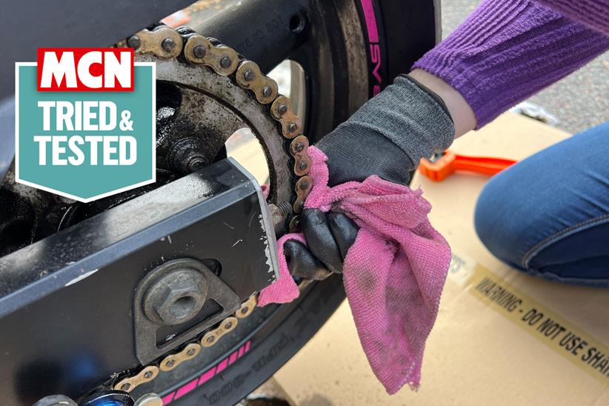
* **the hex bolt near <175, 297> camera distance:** 21.8 in
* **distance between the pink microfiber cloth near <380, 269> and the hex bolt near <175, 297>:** 5.9 in
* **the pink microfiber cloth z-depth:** 25.1 in
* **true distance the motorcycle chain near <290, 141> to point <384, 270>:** 4.2 in
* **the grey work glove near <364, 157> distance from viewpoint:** 25.8 in
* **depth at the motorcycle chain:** 24.9 in
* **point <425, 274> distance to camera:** 24.9 in
